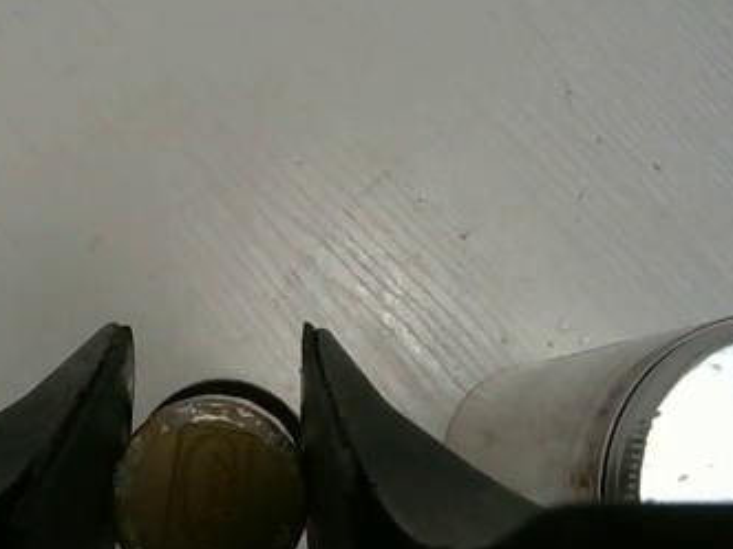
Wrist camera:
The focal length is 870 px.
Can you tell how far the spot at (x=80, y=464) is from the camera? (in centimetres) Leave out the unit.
9.0

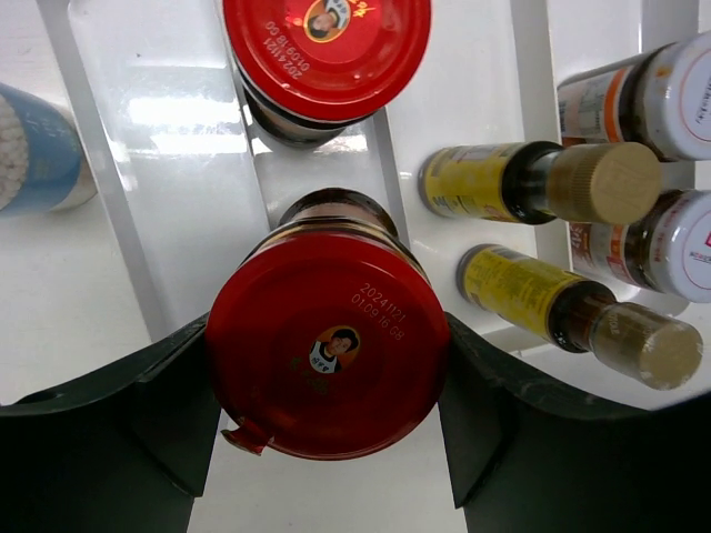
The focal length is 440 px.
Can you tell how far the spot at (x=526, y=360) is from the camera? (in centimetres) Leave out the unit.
33.5

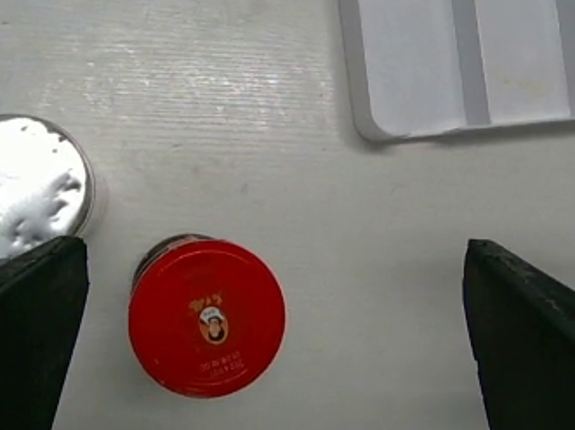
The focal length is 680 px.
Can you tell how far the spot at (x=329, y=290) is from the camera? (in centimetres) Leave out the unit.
43.8

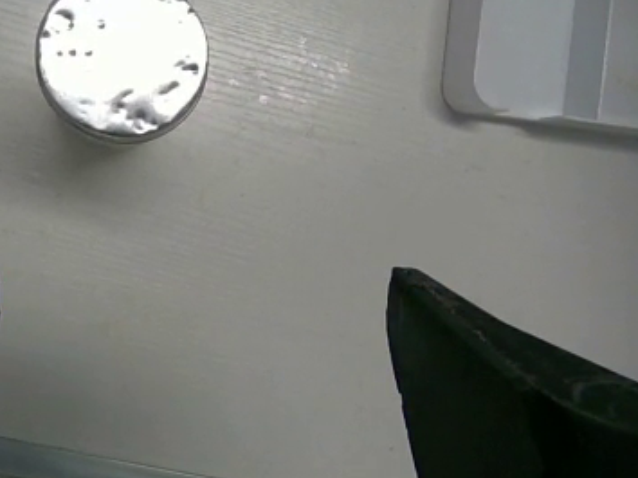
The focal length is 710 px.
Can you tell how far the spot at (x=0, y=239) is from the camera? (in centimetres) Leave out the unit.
35.4

